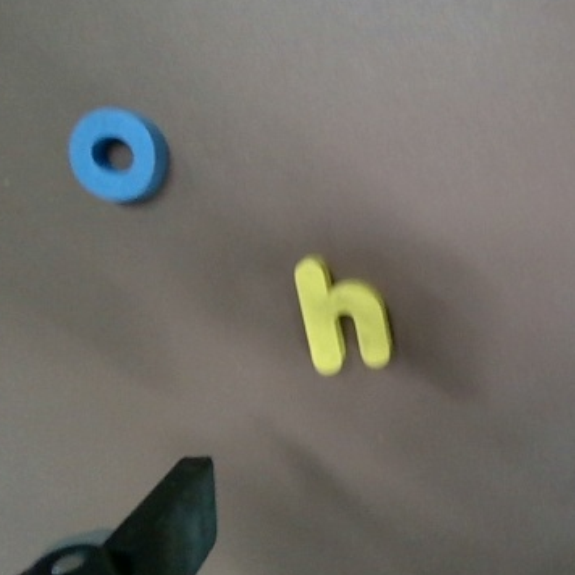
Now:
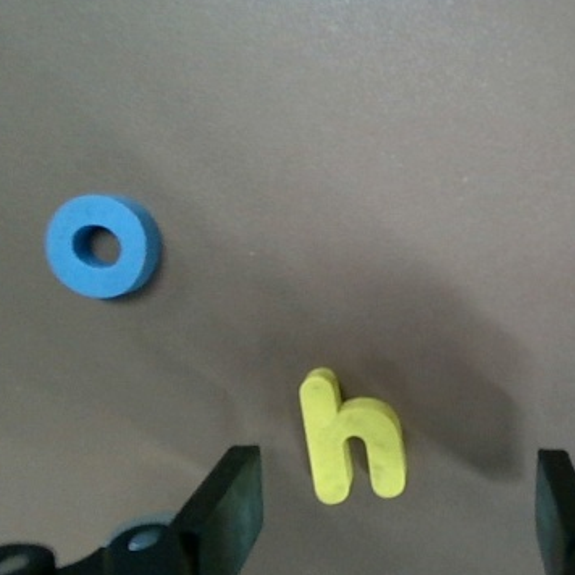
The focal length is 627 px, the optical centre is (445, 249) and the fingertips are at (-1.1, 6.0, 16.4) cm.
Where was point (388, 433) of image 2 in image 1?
[373, 309]
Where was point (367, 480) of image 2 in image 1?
[357, 353]
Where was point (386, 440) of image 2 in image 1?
[372, 314]
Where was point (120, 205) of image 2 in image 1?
[131, 118]
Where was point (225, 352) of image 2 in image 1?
[226, 249]
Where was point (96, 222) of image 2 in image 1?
[112, 132]
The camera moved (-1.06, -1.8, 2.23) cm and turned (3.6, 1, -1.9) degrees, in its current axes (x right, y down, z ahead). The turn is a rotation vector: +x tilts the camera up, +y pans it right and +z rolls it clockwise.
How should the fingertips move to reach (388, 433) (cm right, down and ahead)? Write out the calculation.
Match in image 1: (373, 309)
Lens distortion: small
Corrected for the turn = (373, 309) rotated by (-3.6, -1, 1.9) degrees = (359, 347)
Shift in y = 347 - 433 = -86 px
Pixels from centre = 347 - 249 = 98 px
Depth = (focal length * move down - pixels from centre * move ahead) / shift = (627 * (-1.8) - 98 * 2.23) / (-86) = (-1128.6 - 218.54) / (-86) = -1347.14 / (-86) = 15.7 cm
Right of the camera = (x - centre x) * depth / focal length = (388 - 445) * 15.7 / 627 = -1.4 cm
Down from the camera = (y - centre y) * depth / focal length = (433 - 249) * 15.7 / 627 = 4.6 cm
From the fingertips = (right, down, depth) - fingertips = (-1.4, 4.6, 15.7) - (-1.1, 6.0, 16.4) = (-0.3, -1.4, -0.7) cm
Is that point where the fingertips would close? maybe
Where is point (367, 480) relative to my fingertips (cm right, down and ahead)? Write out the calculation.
Match in image 1: (357, 353)
Lens distortion: small
Corrected for the turn = (357, 353) rotated by (-3.6, -1, 1.9) degrees = (341, 391)
Shift in y = 391 - 480 = -89 px
Pixels from centre = 391 - 249 = 142 px
Depth = (focal length * move down - pixels from centre * move ahead) / shift = (627 * (-1.8) - 142 * 2.23) / (-89) = (-1128.6 - 316.66) / (-89) = -1445.26 / (-89) = 16.2 cm
Right of the camera = (x - centre x) * depth / focal length = (367 - 445) * 16.2 / 627 = -2.0 cm
Down from the camera = (y - centre y) * depth / focal length = (480 - 249) * 16.2 / 627 = 6.0 cm
From the fingertips = (right, down, depth) - fingertips = (-2.0, 6.0, 16.2) - (-1.1, 6.0, 16.4) = (-0.9, 0.0, -0.2) cm
Is that point where the fingertips would close? yes
